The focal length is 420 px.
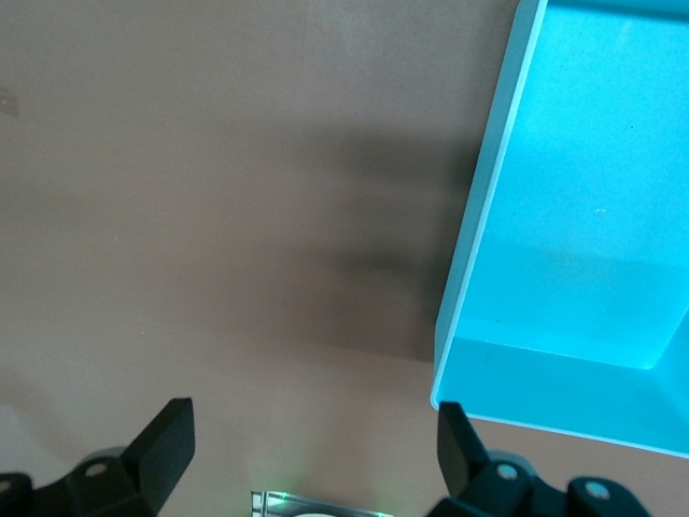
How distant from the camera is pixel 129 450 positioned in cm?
11.5

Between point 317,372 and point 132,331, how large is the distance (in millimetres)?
216

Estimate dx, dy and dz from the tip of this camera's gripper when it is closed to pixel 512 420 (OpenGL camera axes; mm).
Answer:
(142, -67, -164)

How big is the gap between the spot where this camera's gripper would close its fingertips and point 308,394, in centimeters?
33.3

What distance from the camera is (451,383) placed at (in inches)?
14.02

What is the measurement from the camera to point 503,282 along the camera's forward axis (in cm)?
39.1

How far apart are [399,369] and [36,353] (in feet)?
1.46

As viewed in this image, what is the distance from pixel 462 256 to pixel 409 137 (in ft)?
0.36

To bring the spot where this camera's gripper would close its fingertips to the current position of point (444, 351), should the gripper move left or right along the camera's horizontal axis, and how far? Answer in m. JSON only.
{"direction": "right", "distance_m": 0.084}

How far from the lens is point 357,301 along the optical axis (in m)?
0.42

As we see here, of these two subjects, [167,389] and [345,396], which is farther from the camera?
[167,389]

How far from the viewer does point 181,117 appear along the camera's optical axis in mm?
366

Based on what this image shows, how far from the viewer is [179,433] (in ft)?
0.45

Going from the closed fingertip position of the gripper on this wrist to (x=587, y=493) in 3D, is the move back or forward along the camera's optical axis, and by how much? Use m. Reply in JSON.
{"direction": "back", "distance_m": 0.069}

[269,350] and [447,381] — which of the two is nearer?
[447,381]

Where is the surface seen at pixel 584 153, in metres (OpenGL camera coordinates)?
(0.193, 0.087, -0.336)

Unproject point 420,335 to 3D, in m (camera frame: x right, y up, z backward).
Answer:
(0.075, -0.077, -0.428)

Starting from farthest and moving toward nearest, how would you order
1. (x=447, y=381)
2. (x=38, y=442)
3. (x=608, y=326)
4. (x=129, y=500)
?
(x=38, y=442)
(x=608, y=326)
(x=447, y=381)
(x=129, y=500)

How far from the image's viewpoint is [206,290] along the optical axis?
43.8 centimetres

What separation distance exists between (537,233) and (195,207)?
31.8cm

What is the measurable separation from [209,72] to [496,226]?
280mm

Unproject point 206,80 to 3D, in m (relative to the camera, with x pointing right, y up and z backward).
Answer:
(-0.119, 0.152, -0.350)

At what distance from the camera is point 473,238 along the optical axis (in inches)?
11.20

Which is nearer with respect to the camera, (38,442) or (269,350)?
(269,350)

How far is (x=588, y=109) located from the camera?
0.32m

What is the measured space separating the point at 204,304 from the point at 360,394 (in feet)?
0.66

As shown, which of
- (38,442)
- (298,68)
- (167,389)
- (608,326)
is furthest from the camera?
(38,442)
